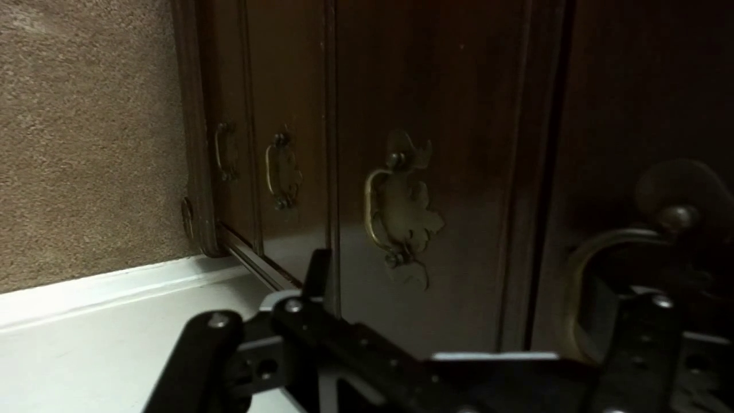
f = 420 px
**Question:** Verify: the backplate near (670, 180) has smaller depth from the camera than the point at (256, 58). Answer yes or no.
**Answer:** Yes.

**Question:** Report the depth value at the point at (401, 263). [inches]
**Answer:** 10.4 in.

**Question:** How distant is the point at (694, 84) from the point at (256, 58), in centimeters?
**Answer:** 37.8 cm.

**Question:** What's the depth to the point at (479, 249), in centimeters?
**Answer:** 20.8 cm.

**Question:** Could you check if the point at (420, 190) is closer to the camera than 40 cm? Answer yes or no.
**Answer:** Yes.

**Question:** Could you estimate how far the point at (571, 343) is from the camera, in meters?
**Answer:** 0.171 m.

